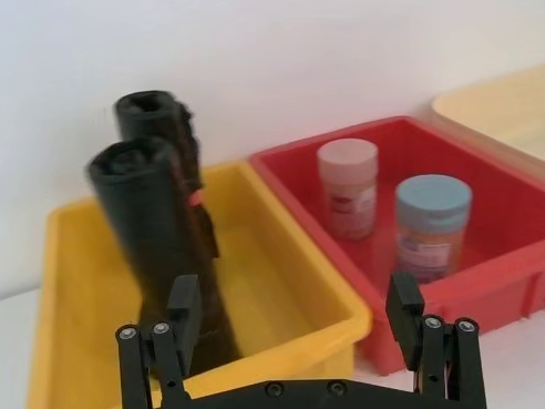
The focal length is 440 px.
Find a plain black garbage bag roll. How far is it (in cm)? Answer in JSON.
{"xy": [135, 174], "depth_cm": 19.7}
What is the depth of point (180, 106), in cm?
28.9
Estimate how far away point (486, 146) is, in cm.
39.4
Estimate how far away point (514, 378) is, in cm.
28.5
